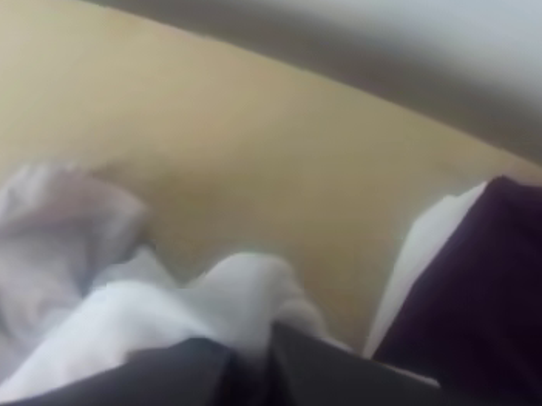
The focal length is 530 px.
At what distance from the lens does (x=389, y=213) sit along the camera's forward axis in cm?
37.7

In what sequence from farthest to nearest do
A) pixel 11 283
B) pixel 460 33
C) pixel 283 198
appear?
pixel 460 33
pixel 283 198
pixel 11 283

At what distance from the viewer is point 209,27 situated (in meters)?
0.721

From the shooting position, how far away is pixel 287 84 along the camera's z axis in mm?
422

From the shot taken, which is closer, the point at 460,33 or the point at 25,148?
the point at 25,148

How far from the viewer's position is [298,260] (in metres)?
0.358

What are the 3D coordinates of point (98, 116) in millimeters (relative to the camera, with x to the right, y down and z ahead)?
(-135, -68, 396)

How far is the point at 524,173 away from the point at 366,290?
17.3 cm

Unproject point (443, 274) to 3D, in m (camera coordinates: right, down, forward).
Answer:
(0.105, 0.043, 0.309)

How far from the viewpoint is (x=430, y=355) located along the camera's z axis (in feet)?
0.903

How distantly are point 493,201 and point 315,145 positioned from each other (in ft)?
0.452

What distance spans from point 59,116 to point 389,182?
0.261 meters

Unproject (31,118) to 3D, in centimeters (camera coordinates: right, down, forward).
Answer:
(-19.2, -6.8, 39.2)

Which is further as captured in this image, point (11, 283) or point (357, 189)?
point (357, 189)

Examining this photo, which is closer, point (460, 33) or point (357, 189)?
point (357, 189)

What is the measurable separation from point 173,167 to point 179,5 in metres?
0.413

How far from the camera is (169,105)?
40.4 cm

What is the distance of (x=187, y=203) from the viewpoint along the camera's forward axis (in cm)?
37.0

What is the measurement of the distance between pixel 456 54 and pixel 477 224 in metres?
0.328

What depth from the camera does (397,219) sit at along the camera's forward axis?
1.233ft

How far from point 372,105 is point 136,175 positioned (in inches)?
7.60

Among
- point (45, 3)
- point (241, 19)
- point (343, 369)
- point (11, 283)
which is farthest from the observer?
point (241, 19)

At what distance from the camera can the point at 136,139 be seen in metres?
0.389
